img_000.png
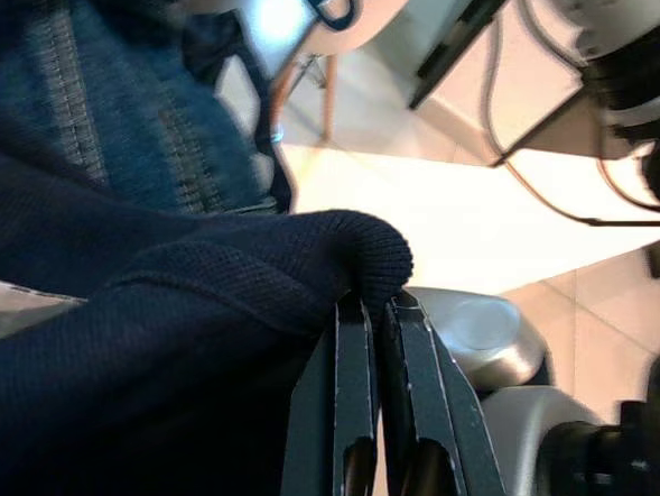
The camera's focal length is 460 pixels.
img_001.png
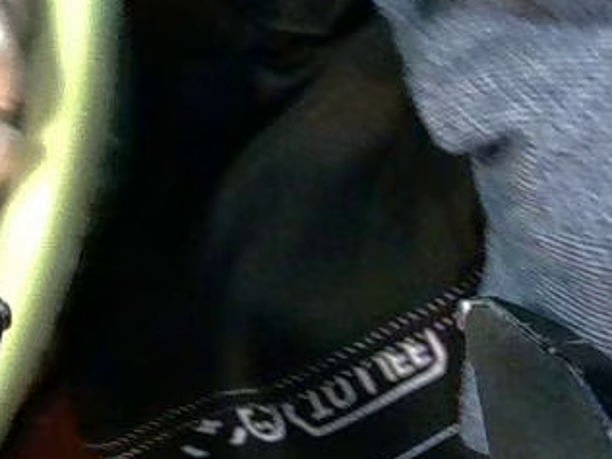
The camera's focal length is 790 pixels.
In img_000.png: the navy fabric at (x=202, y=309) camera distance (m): 0.076
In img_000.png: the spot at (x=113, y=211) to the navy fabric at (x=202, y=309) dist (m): 0.049
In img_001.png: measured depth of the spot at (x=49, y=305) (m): 0.140
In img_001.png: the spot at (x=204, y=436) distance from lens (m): 0.208
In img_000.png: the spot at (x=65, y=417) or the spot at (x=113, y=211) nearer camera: spot at (x=65, y=417)
